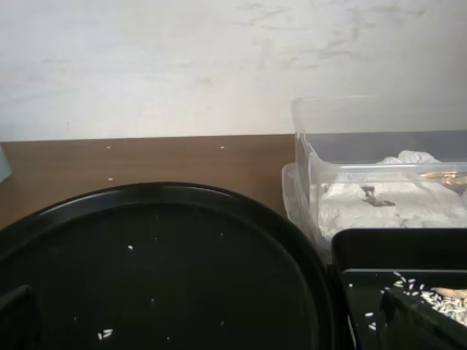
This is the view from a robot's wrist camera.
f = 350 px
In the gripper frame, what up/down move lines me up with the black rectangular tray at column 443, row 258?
125 mm down
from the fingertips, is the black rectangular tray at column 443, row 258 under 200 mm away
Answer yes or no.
no
